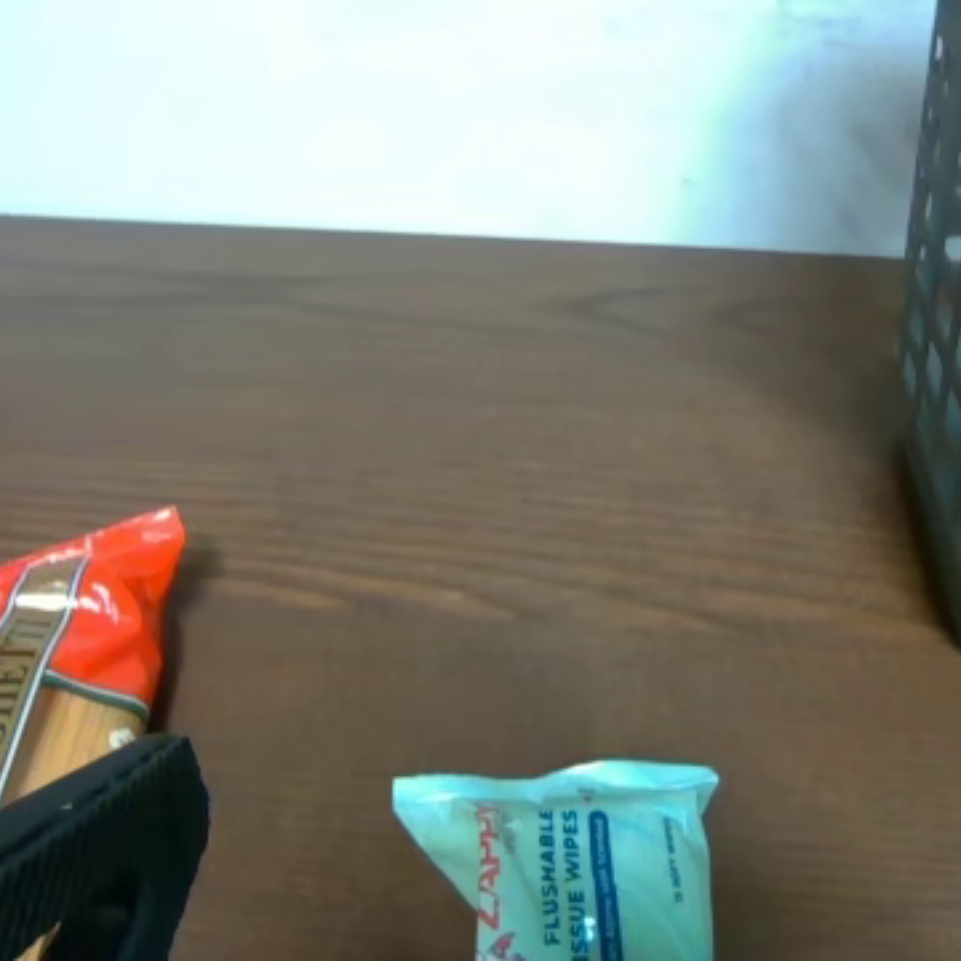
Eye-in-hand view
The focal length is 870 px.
Aiming the tool tip at the wipes without moving forward requires 1.0 cm to the left and 9.5 cm down.
The along-axis distance from the fingertips to the wipes works out to 7.0 cm.
